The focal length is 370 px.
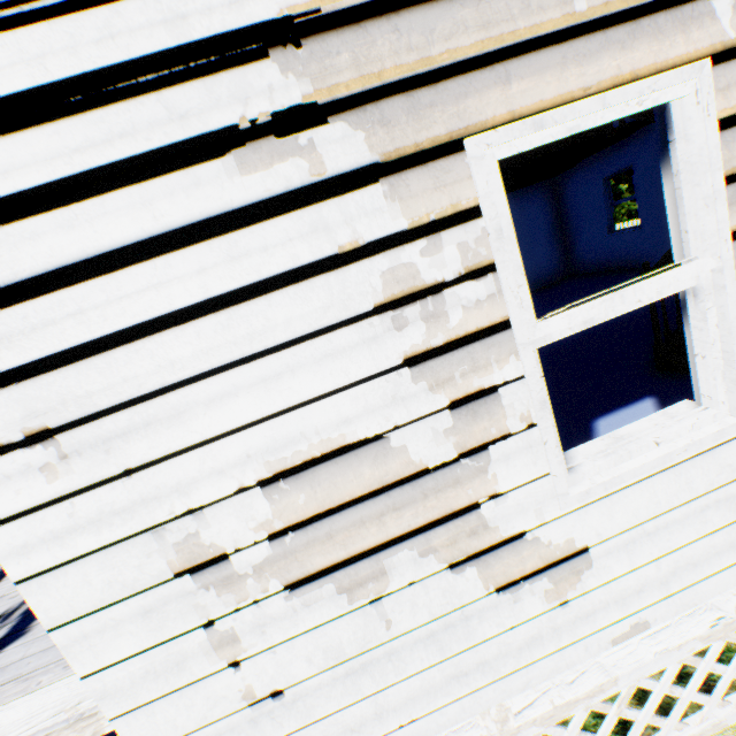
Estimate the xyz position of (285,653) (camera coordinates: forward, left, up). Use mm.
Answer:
(1574, 352, -1222)

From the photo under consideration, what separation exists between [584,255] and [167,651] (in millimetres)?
13469

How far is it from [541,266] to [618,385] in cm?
875

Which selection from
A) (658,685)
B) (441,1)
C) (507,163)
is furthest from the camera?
(507,163)

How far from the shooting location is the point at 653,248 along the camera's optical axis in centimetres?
931

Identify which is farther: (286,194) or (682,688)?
(682,688)

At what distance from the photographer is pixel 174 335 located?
4.20 ft

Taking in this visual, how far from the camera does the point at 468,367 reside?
148 cm

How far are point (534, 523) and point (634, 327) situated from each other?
5989 millimetres

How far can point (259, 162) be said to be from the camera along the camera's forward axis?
1229 mm

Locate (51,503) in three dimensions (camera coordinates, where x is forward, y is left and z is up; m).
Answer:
(1.31, 1.13, -0.48)

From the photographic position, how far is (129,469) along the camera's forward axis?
1334 millimetres

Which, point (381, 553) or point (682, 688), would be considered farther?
point (682, 688)

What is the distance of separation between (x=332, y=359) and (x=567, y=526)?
1.34m

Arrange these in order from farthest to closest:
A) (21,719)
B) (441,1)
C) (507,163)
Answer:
(507,163) > (21,719) > (441,1)

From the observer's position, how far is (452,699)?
1.77 m

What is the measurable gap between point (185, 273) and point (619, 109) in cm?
171

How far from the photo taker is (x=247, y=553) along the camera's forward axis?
4.81ft

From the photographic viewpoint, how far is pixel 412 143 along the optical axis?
51.1 inches

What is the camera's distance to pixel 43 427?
4.14ft

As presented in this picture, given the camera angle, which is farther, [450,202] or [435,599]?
[435,599]

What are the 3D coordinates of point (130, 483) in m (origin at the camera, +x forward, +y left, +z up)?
(1.34, 0.87, -0.42)

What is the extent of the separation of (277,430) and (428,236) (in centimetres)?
92
